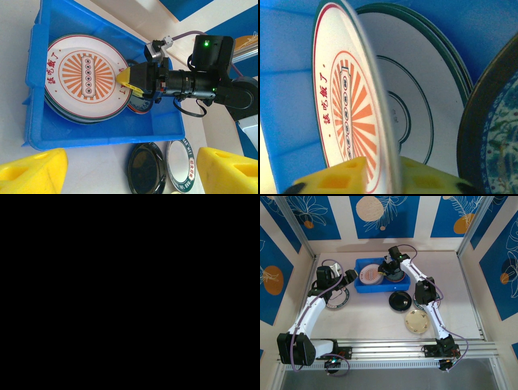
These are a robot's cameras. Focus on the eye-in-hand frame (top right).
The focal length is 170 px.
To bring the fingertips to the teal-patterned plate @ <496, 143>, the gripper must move 0.055 m to the right, 0.020 m up and 0.005 m back.
